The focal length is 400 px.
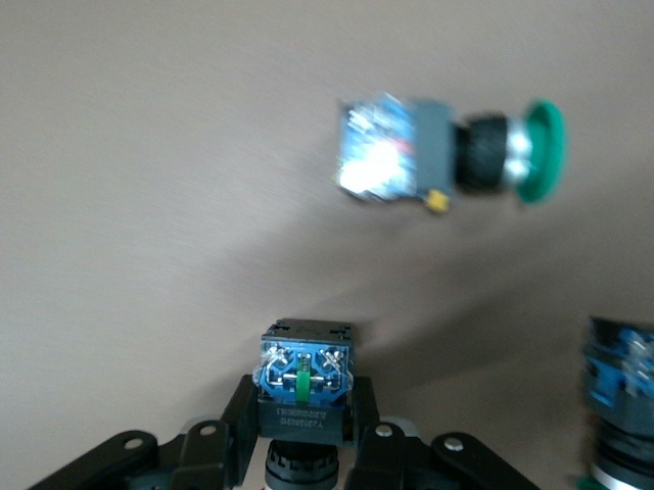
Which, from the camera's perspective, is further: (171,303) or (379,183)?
(171,303)

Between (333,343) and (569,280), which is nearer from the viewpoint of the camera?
(333,343)

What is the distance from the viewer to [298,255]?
175 millimetres

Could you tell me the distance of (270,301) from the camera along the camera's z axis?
0.176 m

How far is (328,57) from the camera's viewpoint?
0.169 meters

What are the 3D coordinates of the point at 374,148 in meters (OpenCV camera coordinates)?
(0.016, -0.036, 0.143)

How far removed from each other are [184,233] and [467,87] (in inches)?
5.44

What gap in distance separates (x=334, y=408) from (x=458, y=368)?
66 mm

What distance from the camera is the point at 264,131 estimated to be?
172mm

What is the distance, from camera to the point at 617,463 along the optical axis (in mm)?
153

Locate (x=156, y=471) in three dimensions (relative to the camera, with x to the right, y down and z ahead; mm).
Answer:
(-46, 60, 105)

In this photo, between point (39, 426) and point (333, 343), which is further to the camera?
point (39, 426)

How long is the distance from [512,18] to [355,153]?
0.095 metres

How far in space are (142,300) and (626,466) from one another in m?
0.209

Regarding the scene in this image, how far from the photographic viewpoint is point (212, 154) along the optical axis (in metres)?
0.173

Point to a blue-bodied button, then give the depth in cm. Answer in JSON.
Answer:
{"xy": [305, 383], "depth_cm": 14.3}

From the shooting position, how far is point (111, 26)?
17.0 cm

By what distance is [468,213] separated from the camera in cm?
17.2
